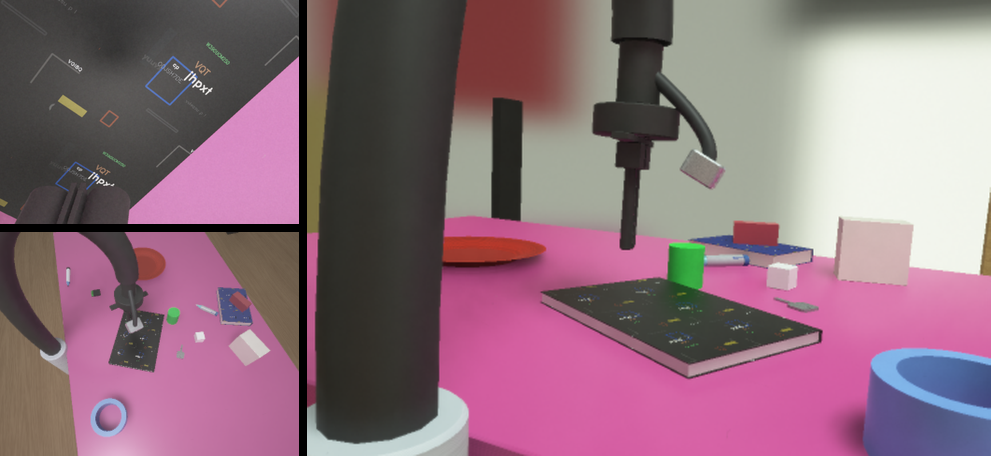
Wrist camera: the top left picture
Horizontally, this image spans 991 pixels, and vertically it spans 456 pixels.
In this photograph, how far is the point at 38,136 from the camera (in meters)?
0.151

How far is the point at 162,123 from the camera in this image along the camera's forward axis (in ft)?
0.490

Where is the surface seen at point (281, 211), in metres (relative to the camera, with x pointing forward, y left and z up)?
(0.196, -0.085, -0.064)

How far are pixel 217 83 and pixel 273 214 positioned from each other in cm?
10.8

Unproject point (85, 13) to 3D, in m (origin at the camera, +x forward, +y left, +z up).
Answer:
(0.125, 0.025, 0.039)

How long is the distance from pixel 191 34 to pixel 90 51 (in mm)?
43

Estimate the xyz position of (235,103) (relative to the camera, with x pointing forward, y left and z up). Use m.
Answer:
(0.145, -0.040, 0.004)

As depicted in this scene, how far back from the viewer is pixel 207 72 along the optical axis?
0.450ft

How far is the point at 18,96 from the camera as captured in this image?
0.464 ft

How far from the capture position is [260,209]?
19.5cm

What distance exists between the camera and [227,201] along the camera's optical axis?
19.1 cm

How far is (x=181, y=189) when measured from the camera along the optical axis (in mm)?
186

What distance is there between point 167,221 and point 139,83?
10.2cm

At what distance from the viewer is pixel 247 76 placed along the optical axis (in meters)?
0.138

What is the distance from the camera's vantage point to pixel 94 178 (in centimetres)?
16.5

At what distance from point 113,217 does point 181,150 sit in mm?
82

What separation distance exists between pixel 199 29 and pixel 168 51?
1.6cm
